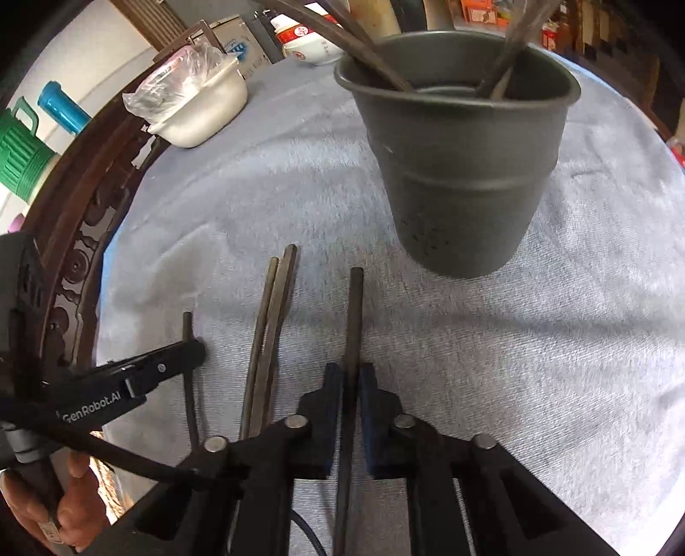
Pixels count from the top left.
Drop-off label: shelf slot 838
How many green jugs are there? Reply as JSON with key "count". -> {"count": 1}
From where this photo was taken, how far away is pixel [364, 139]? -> 18.4 cm
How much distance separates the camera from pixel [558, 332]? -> 9.9 cm
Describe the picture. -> A black gripper is over a cloth-covered table with thin dark sticks lying on it and a dark grey bucket holding more sticks.
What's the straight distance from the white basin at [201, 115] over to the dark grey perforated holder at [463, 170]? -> 38.4 cm
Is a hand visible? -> Yes, at the lower left.
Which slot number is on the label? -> The label gives slot 838.
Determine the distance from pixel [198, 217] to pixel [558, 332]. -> 30.1 cm
